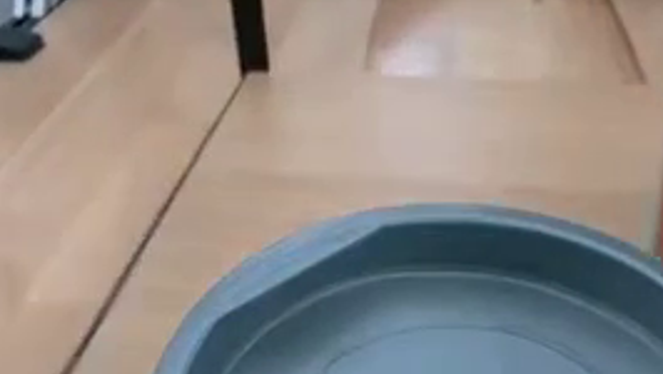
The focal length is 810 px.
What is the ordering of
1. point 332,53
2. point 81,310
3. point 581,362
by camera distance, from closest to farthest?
point 581,362, point 81,310, point 332,53

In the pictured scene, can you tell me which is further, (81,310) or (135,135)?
(135,135)

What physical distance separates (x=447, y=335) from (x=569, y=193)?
0.140 meters

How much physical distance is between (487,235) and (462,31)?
37.0 centimetres

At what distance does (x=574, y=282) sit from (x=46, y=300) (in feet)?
0.672

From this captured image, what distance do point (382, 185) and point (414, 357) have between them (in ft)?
0.458

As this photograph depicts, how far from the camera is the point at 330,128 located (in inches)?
10.21

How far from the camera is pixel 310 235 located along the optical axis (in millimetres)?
96

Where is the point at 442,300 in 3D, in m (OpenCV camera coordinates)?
(0.013, 0.014, 0.095)

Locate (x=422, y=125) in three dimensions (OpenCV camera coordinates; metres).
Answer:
(0.029, -0.019, 0.259)

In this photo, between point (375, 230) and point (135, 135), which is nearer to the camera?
point (375, 230)

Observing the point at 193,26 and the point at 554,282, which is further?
the point at 193,26

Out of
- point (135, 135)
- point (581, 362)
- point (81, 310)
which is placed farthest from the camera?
point (135, 135)

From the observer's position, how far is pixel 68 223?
300 millimetres

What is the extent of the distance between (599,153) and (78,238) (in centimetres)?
17.9

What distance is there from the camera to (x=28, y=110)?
0.388 meters

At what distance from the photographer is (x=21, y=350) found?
0.238 metres

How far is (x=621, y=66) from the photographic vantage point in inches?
15.79

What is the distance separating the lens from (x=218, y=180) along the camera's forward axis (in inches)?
9.15

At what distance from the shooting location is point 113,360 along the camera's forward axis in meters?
0.170

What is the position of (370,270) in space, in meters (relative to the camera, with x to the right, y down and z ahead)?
(0.005, 0.010, 0.097)

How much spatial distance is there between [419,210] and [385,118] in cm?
16.6

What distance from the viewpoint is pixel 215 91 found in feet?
1.304
